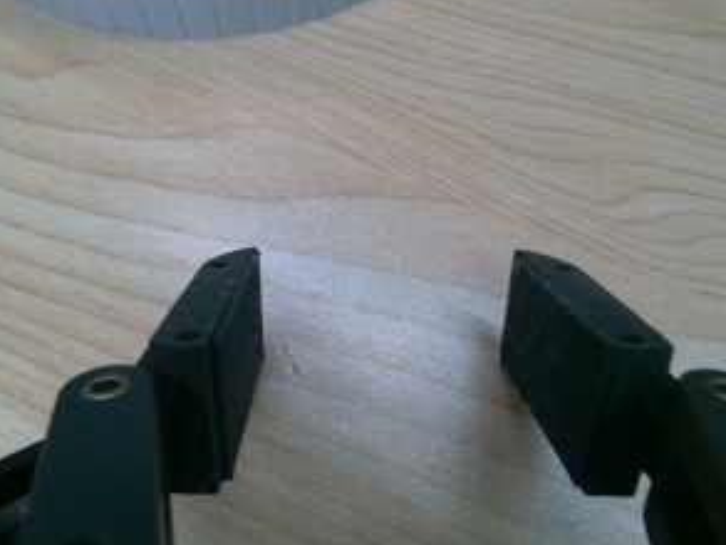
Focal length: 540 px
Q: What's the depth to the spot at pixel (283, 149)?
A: Roughly 0.134 m from the viewpoint.
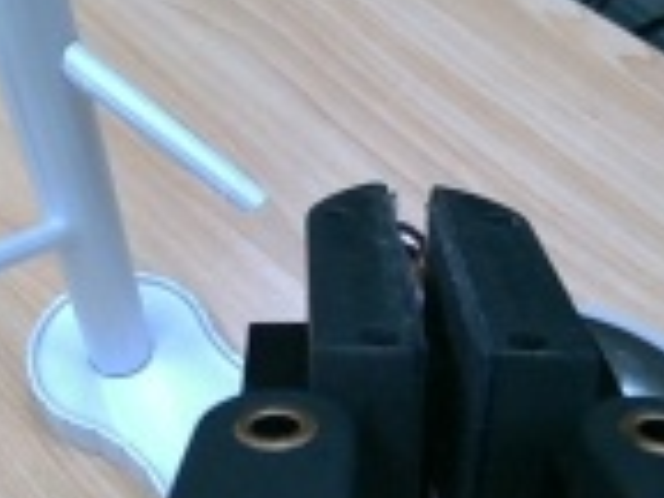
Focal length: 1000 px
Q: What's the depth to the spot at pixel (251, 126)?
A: Roughly 0.390 m from the viewpoint.
